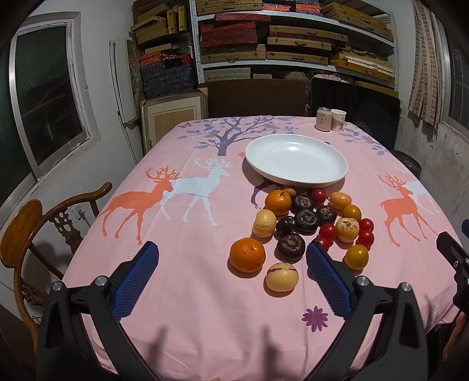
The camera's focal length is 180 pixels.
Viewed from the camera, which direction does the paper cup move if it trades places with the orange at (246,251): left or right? Left.
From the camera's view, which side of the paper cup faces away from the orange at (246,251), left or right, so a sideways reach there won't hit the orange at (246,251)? Right.
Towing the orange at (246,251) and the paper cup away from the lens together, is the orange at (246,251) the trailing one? Yes.
